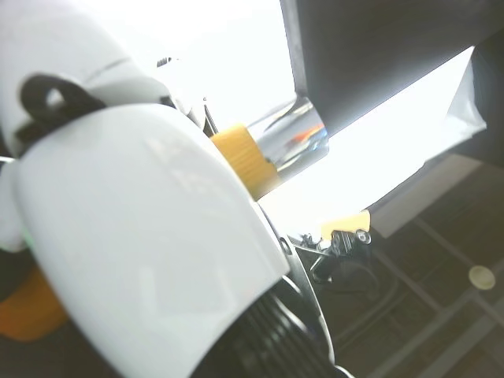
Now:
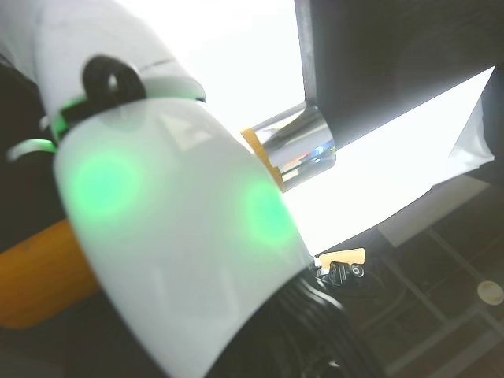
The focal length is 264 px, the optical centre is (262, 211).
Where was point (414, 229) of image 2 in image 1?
[402, 220]
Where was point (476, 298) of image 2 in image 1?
[468, 284]
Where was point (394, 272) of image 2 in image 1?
[385, 265]
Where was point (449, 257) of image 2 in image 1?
[438, 246]
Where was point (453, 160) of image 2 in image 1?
[446, 129]
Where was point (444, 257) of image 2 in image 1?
[434, 245]
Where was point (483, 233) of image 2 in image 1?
[469, 219]
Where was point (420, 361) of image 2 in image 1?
[419, 352]
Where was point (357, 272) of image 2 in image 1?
[363, 238]
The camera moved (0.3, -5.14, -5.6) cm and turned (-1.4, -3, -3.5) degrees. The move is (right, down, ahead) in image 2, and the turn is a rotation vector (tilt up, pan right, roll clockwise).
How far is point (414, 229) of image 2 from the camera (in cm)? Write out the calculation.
In image 1: (402, 220)
Lens distortion: small
Without the rotation = (402, 220) rotated by (1.4, 3, 3.5) degrees = (419, 223)
Disparity in y = 223 - 229 = -6 px, too small to triangulate
Depth ≈ 192.4 cm
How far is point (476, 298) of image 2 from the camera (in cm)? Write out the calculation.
In image 1: (468, 284)
Lens distortion: too large to triangulate
Depth ≈ 173.8 cm
